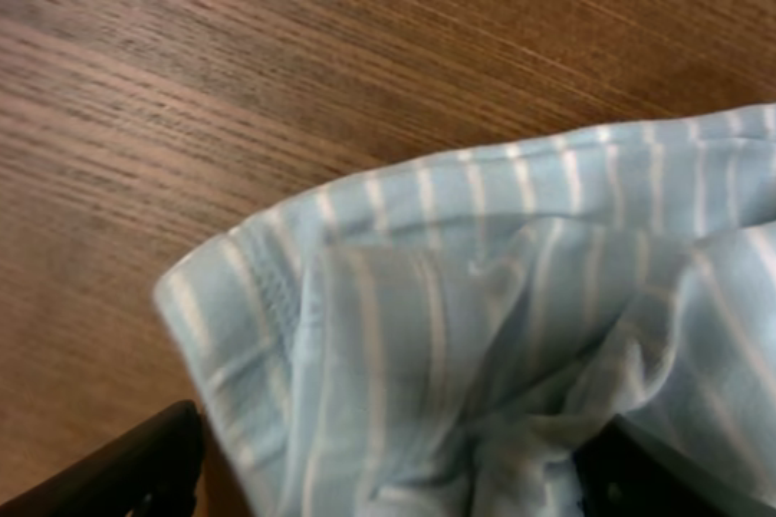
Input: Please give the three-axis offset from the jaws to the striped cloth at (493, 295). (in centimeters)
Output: 2 to the right, 2 up, 1 forward
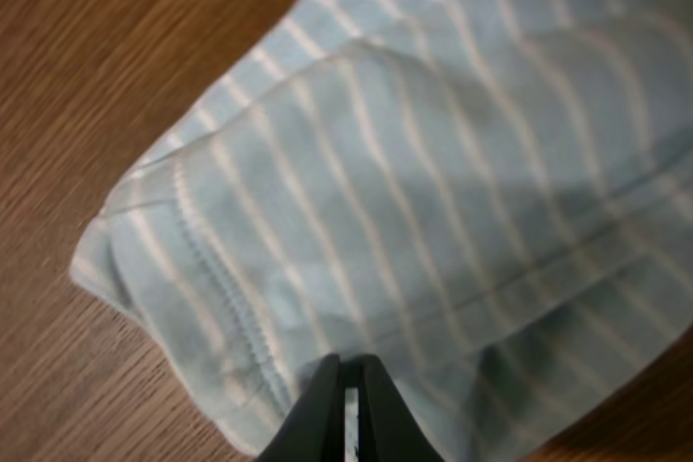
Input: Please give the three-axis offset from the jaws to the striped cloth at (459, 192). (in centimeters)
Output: 3 to the right, 3 up, 2 forward
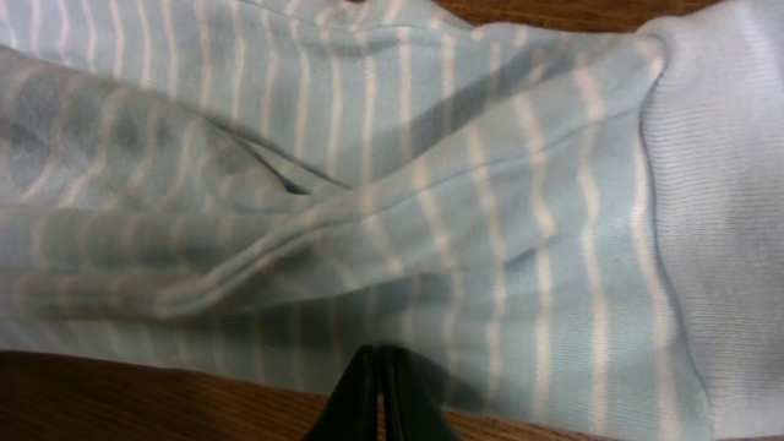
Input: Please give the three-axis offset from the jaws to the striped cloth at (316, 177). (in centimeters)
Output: 2 to the left, 4 up, 3 forward
